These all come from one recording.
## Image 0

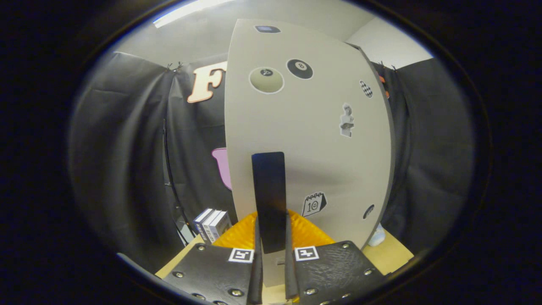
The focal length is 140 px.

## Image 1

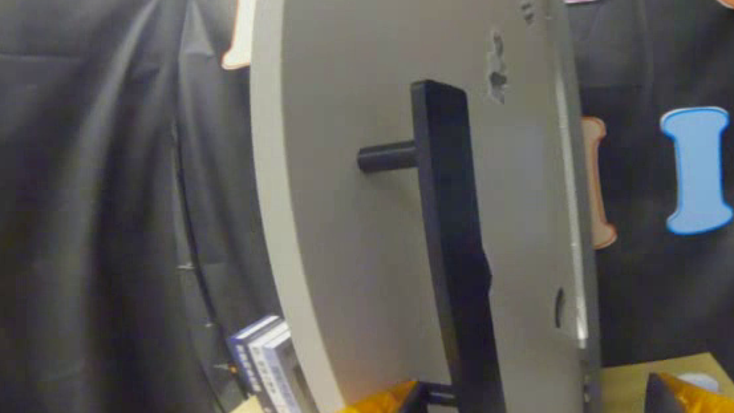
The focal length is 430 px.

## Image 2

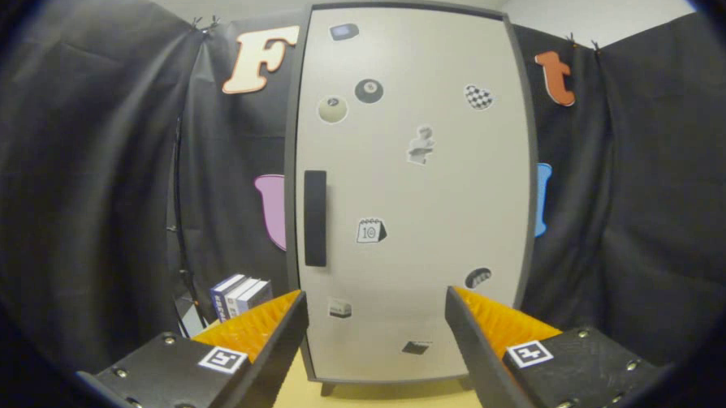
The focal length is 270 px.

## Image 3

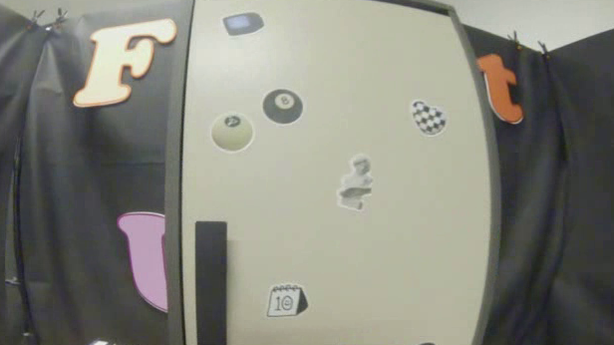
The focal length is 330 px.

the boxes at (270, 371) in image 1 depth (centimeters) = 79.7
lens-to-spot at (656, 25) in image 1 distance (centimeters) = 69.9
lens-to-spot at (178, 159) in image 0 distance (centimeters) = 68.6
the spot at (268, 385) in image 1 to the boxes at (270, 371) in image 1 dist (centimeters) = 4.6
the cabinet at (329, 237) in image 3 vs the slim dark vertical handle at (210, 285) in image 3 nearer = slim dark vertical handle
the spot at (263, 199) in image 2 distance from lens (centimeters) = 71.0
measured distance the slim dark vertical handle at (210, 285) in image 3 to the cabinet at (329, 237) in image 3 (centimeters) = 13.0
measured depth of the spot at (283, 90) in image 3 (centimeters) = 34.3
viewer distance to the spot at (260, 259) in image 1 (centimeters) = 108.7
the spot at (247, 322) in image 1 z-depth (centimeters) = 112.1
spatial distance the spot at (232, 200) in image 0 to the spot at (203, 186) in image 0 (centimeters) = 19.0
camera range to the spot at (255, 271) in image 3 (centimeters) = 30.5
